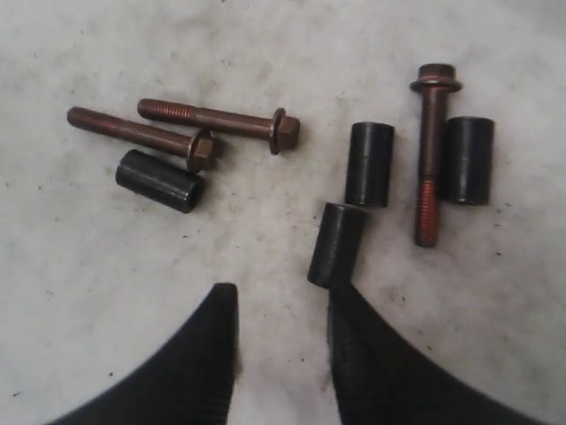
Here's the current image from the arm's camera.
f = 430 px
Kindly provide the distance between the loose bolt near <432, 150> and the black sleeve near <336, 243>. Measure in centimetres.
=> 5.4cm
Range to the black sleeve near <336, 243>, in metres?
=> 0.173m
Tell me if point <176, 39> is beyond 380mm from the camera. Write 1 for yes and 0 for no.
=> 0
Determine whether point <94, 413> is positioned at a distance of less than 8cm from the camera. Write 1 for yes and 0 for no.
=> 1
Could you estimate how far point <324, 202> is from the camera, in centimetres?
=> 19.0cm
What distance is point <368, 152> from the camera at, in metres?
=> 0.173m
